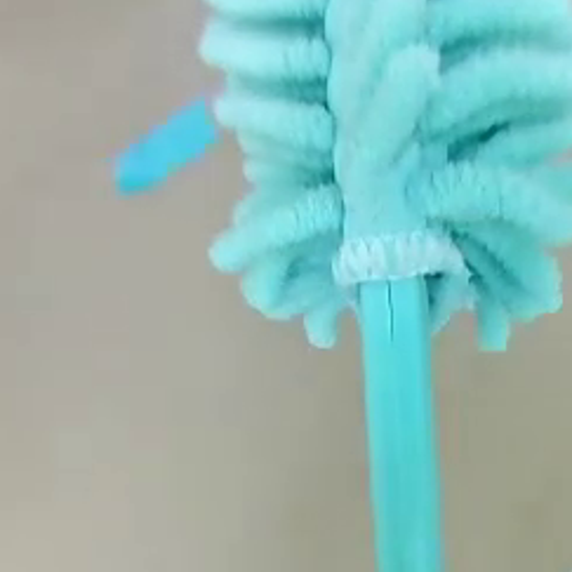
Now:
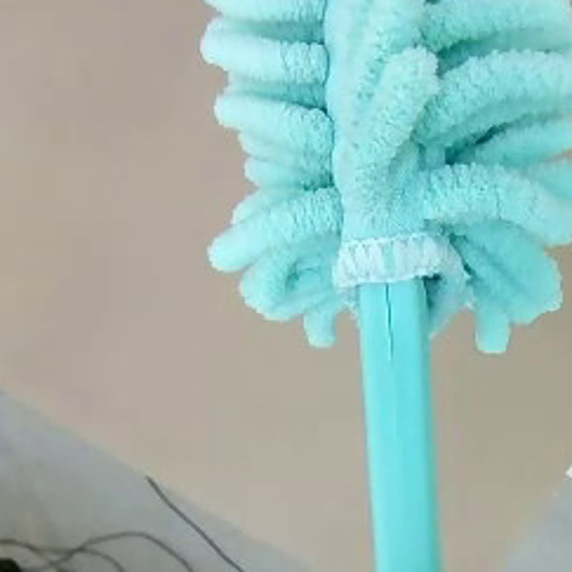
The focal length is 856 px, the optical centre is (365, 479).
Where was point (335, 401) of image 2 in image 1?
out of view
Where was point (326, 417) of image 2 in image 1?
out of view
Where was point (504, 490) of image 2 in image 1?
out of view
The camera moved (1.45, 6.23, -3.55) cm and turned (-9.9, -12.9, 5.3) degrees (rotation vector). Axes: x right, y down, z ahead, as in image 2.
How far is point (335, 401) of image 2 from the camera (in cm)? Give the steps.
Match in image 1: out of view, so can't triangulate
Estimated depth ~ 50.9 cm
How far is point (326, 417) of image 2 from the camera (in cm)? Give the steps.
Match in image 1: out of view, so can't triangulate
Estimated depth ~ 51.8 cm
